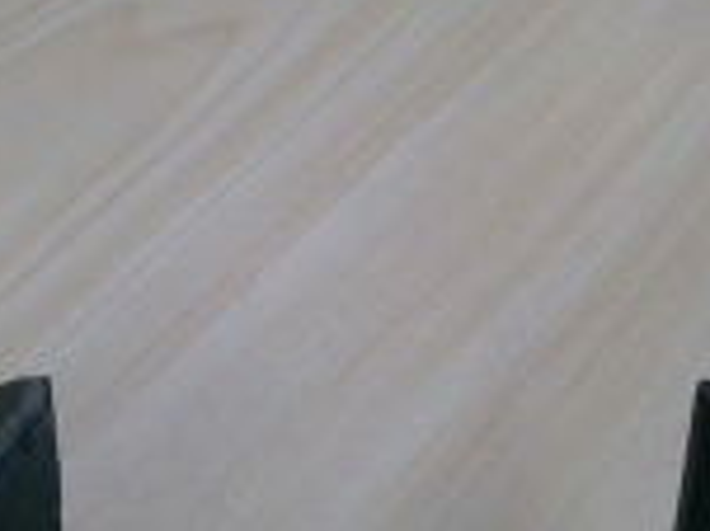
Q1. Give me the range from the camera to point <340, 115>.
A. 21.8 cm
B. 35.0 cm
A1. A

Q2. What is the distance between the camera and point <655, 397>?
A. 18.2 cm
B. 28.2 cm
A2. A

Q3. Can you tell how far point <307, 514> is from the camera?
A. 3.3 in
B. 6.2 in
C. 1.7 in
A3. B

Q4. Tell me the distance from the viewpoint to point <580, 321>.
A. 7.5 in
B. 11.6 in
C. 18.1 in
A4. A

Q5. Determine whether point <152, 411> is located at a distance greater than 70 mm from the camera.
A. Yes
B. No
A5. A

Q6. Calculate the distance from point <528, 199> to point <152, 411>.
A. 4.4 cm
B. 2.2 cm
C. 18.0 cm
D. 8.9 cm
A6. D

